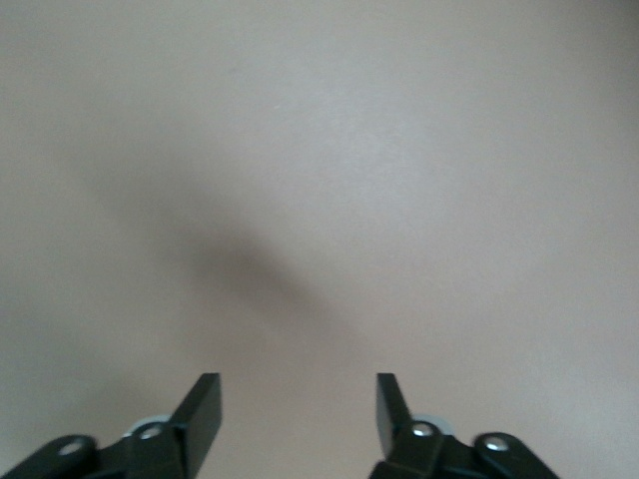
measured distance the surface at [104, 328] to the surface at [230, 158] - 194 millimeters
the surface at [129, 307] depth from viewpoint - 349 millimeters
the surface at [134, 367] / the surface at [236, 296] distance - 118 millimeters
